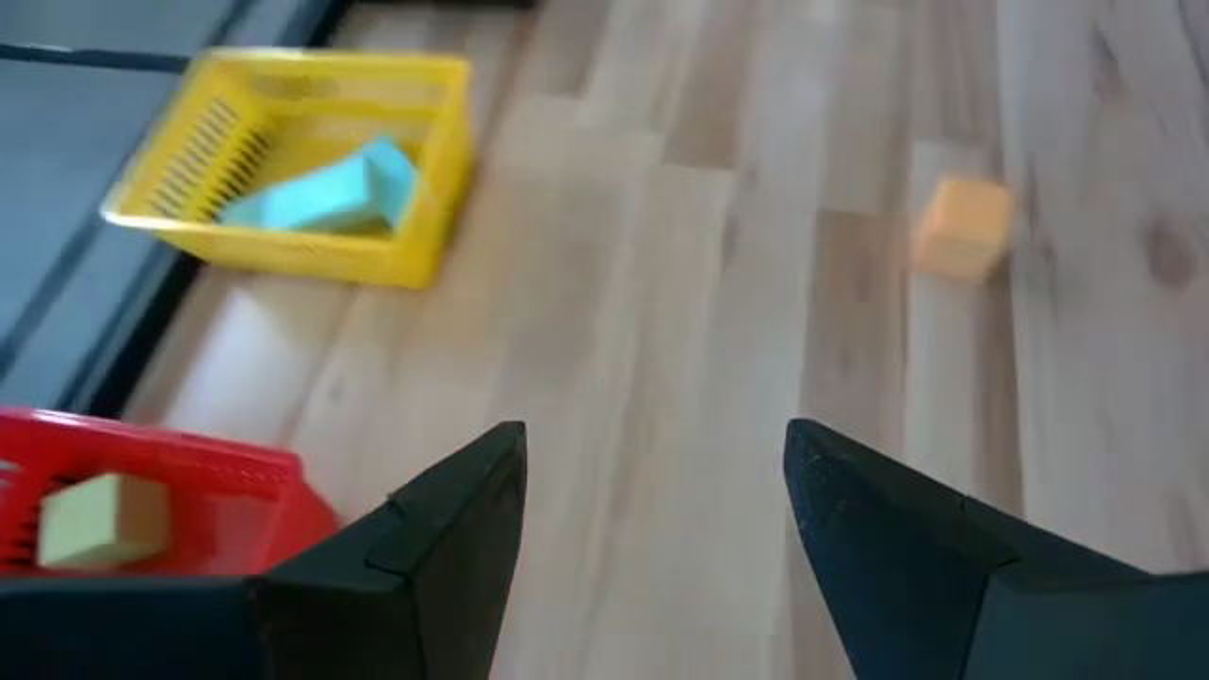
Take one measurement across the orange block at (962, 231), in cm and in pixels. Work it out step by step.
Real size ≈ 4.3 cm
Edges: (952, 277), (975, 180)
Apparent size = √((975 − 952)² + (277 − 180)²) = 100 px
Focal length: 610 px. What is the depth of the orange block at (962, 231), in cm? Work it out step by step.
Distance from the camera = focal length × real size / apparent size = 610 × 4.3 / 100 = 26.2 cm
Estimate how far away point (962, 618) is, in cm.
6.2
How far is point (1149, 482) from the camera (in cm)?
23.4
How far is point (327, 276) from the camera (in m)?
0.318
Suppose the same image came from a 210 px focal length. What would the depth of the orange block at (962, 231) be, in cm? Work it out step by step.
Distance from the camera = focal length × real size / apparent size = 210 × 4.3 / 100 = 9.0 cm
